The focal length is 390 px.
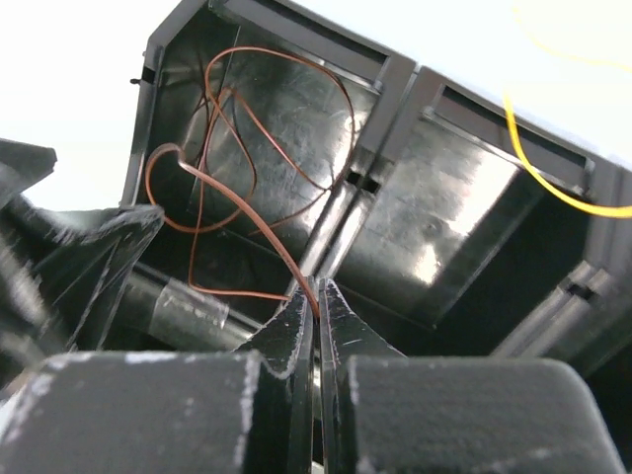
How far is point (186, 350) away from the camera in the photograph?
1.253 feet

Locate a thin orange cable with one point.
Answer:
(245,208)

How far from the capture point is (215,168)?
0.940 ft

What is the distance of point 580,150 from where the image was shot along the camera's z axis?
0.20 metres

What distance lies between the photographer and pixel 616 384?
0.28 meters

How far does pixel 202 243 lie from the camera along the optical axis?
28.4cm

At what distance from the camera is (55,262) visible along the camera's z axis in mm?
119

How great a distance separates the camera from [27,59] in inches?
11.01

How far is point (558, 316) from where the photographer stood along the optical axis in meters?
0.20

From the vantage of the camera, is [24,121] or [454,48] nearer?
[454,48]

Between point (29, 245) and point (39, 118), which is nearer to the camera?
point (29, 245)

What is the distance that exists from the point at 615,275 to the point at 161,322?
0.35 metres

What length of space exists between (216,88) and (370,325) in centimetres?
19.9

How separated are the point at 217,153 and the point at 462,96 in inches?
6.66

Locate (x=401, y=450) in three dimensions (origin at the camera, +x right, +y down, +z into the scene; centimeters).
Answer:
(0.6, 1.6, 2.9)

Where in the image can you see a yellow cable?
(535, 174)

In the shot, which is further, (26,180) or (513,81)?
(513,81)

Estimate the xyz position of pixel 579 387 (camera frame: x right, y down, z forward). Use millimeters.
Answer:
(23, 13, 33)

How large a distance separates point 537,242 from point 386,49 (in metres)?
0.14
